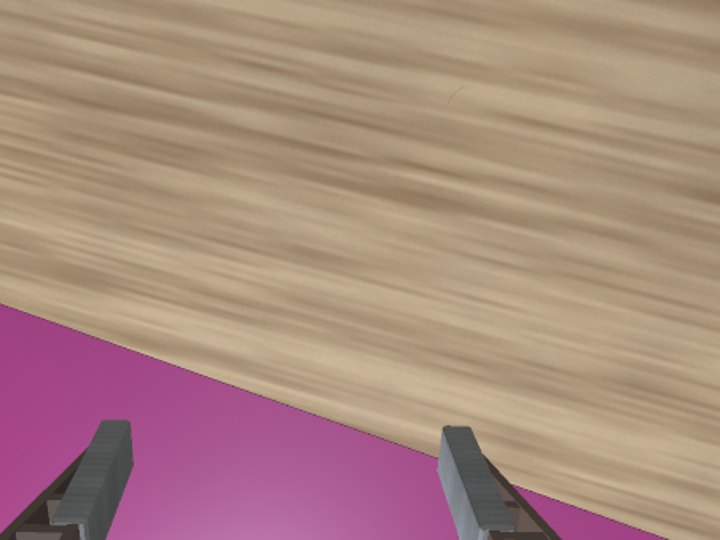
Q: The spot at pixel (508, 204) is how far from the camera, in millimetres?
A: 205
Q: What distance separates the spot at pixel (445, 207) from the camera, in millimetres?
A: 208
Q: I'd like the distance from the camera to the spot at pixel (158, 134). I need it in millimetres.
A: 212
Q: So how far away from us is the spot at pixel (333, 31) in this picture, in millimetres?
A: 197
Q: Next, the distance between the spot at pixel (158, 134) and the spot at pixel (508, 204). I need it in millimetres.
A: 110
Q: Looking at this photo, what's the depth of the spot at pixel (42, 45), in millimetres?
A: 208
Q: Compute the depth of the spot at pixel (325, 11) in camera coordinates. I need it in millimetres.
A: 195
